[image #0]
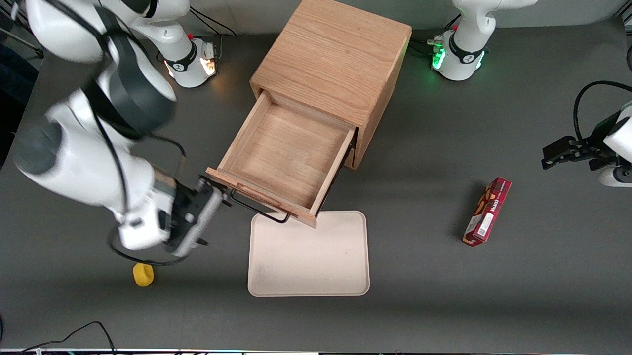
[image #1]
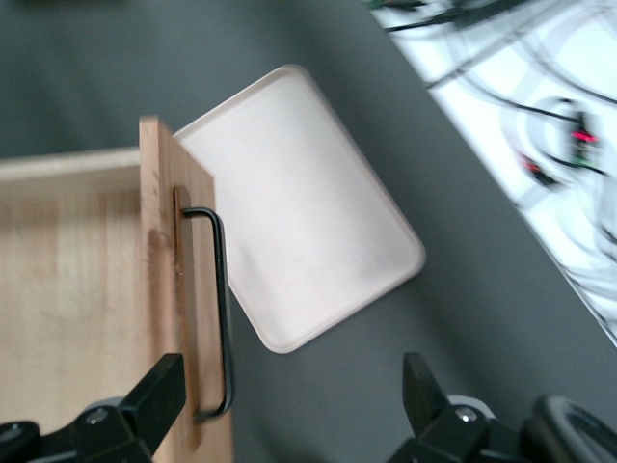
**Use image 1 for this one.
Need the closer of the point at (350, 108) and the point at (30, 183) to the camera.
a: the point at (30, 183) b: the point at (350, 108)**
a: the point at (30, 183)

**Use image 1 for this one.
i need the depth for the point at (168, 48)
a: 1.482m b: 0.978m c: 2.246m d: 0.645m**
d: 0.645m

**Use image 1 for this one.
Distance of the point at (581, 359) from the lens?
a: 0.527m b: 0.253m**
a: 0.527m

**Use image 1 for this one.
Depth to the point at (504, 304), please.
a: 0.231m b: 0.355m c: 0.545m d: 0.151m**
c: 0.545m

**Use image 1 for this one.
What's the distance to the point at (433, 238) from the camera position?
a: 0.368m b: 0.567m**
b: 0.567m

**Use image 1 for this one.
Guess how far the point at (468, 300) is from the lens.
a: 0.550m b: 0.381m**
a: 0.550m

